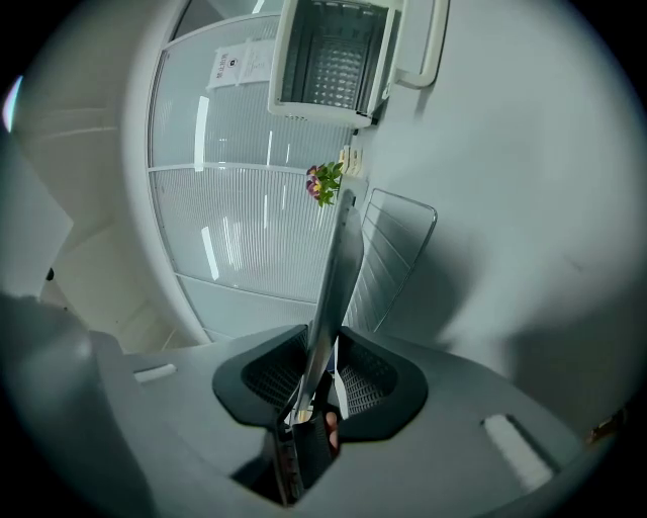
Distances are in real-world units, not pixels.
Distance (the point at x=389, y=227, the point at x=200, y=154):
1216 mm.
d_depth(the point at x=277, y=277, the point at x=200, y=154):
487 mm.
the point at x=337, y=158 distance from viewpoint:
777 mm.
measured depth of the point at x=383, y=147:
259 mm.
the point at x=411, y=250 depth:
152 mm.
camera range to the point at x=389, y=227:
211 mm.
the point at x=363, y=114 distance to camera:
269 mm.
